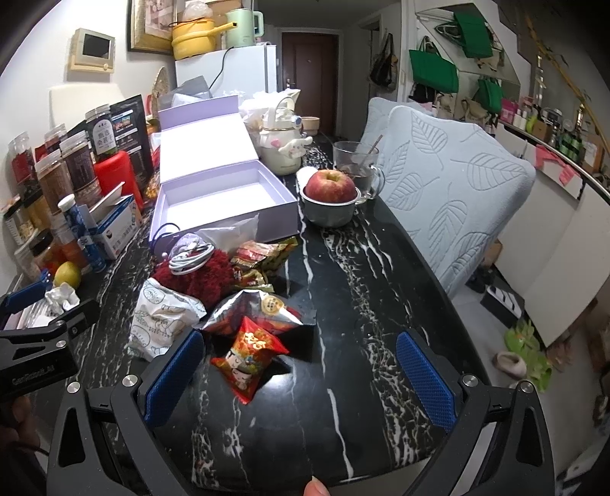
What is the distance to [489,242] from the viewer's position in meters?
0.322

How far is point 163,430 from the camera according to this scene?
0.150 meters

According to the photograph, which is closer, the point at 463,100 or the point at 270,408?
the point at 270,408

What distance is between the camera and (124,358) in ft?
0.659

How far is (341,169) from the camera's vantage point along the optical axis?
0.394 m

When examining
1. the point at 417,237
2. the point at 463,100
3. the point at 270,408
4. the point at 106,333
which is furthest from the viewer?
the point at 463,100

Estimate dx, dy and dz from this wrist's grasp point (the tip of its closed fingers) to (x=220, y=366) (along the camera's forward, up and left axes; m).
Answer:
(0.055, -0.058, 0.072)

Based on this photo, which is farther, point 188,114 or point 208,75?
point 208,75

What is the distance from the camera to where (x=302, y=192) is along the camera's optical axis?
0.363 meters

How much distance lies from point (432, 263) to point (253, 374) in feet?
1.353

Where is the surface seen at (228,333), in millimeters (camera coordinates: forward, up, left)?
(219, -73, 72)

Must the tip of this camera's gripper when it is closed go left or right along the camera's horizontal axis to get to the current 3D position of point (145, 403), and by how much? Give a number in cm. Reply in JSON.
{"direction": "left", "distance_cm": 5.2}

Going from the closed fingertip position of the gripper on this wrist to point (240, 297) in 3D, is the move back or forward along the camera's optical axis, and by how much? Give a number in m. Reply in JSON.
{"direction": "forward", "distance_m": 0.093}

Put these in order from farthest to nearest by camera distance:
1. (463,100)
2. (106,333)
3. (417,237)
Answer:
(463,100) → (417,237) → (106,333)

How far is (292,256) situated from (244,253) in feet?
0.280

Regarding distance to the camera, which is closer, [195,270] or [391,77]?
[195,270]

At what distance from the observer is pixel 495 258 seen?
121.9cm

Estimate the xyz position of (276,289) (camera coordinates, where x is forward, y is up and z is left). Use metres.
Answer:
(0.288, -0.035, 0.030)

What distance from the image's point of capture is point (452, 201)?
397mm

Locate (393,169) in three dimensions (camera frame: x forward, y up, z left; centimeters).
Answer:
(55.9, 24.1, -24.7)

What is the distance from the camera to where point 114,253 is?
1.052ft

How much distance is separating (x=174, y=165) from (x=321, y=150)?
47.8 centimetres

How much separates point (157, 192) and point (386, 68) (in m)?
2.263

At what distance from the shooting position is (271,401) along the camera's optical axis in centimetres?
18.6

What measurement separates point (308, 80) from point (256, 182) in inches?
145.73

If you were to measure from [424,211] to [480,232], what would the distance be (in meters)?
0.150

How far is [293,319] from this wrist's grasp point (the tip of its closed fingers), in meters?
0.075
